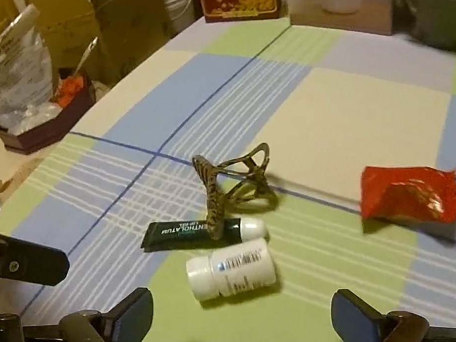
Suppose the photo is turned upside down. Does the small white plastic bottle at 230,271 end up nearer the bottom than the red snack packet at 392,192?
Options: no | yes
no
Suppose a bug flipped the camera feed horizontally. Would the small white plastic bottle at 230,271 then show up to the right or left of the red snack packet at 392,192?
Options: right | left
right
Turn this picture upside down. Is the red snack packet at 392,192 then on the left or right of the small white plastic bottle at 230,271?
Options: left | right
left
